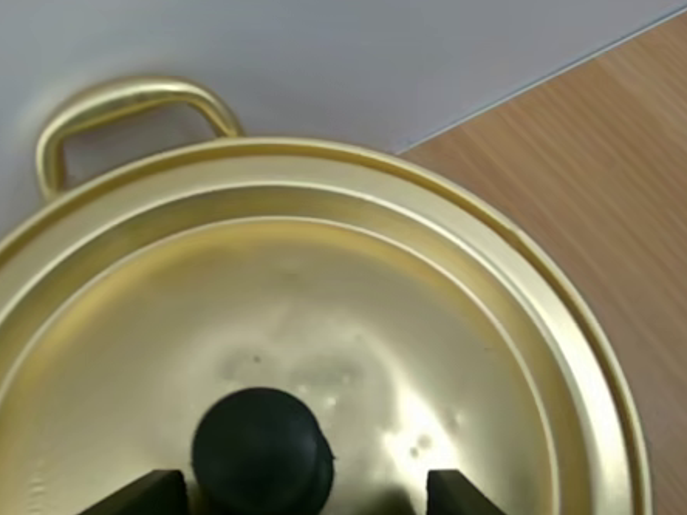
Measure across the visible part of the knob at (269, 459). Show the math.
Actual span ≈ 2.2 cm
Edge pixels: (204, 490), (323, 434)
Span in the image = √((323 − 204)² + (490 − 434)²) = 132 px
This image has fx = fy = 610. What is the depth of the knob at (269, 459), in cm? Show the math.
Depth = focal length × actual span / span in the image = 610 × 2.2 / 132 = 10.2 cm
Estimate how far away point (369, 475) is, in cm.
12.5
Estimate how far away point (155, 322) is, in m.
0.134
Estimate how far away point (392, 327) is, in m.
0.138
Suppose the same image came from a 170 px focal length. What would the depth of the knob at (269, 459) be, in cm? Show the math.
Depth = focal length × actual span / span in the image = 170 × 2.2 / 132 = 2.8 cm
